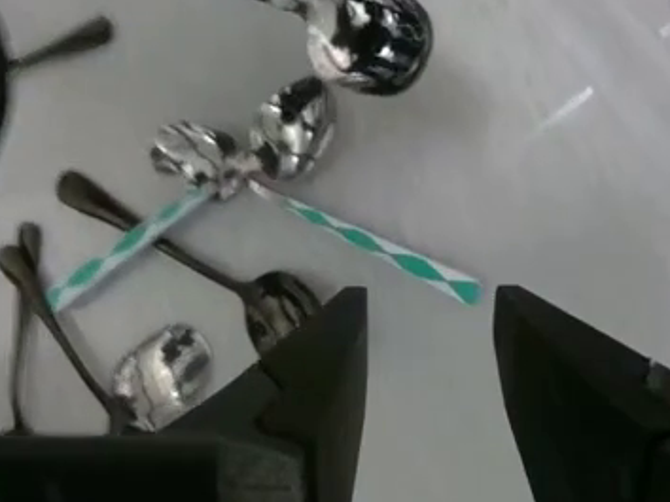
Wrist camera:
> In photo terms, if a rope tied to the teal-and-white striped handle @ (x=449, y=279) is pulled rightwards, does the teal-and-white striped handle move away from the centre or toward the centre?
away from the centre
> In a selfie-style mirrored version of this photo, is the teal-and-white striped handle on the left side?
yes
